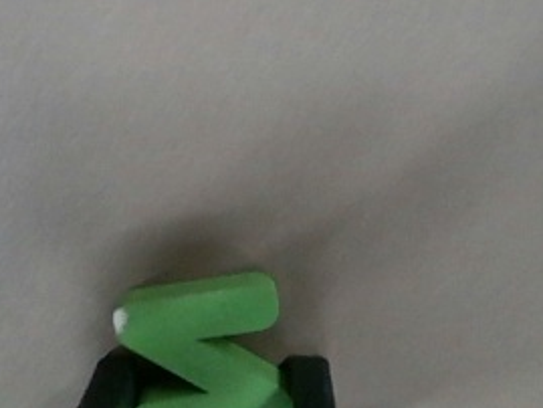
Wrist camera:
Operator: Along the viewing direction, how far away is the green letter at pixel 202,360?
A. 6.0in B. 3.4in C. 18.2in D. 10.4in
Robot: A.
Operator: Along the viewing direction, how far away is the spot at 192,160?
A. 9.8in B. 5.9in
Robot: B.
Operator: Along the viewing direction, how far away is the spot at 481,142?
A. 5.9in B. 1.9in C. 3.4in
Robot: A.
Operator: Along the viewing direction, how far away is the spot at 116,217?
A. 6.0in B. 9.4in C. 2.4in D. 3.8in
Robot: A.
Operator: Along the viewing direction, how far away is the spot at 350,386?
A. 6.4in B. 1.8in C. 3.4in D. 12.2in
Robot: A.
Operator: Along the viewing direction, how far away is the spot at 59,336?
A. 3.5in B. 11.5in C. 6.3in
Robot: C.
